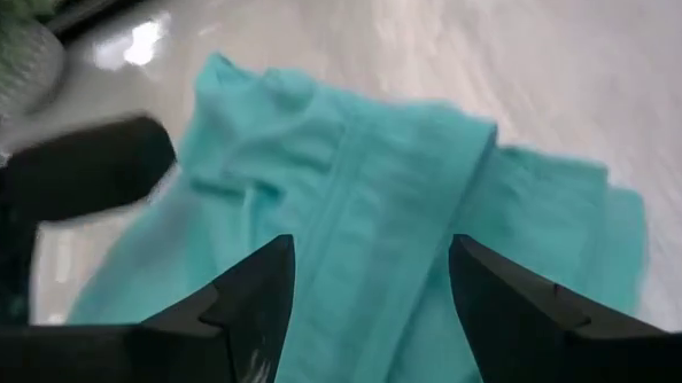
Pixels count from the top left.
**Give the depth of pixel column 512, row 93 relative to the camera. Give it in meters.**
0.201 m.

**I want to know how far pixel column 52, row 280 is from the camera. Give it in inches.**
10.1 in.

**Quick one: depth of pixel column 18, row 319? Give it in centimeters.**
14.8 cm.

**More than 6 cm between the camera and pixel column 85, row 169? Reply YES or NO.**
YES.

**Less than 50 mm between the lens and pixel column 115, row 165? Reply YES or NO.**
NO.

